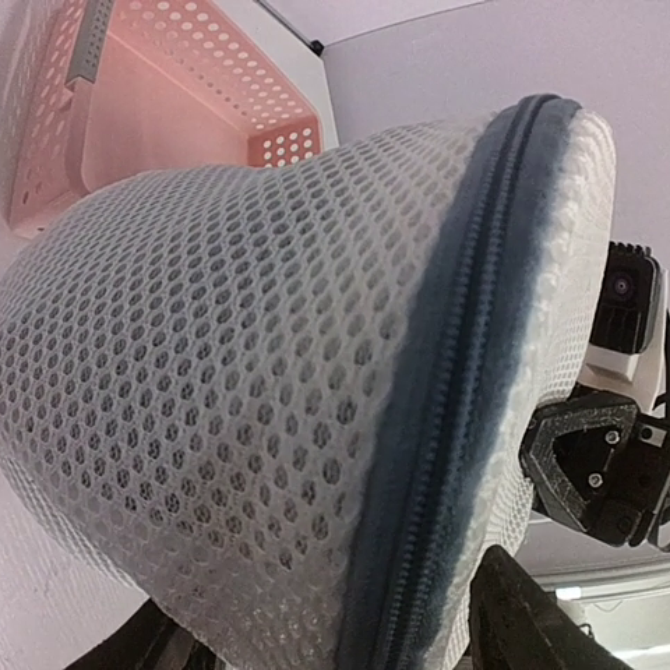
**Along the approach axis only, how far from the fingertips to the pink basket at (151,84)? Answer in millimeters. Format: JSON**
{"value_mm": 336}

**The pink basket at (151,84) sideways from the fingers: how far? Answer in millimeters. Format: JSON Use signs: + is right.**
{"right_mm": -172}

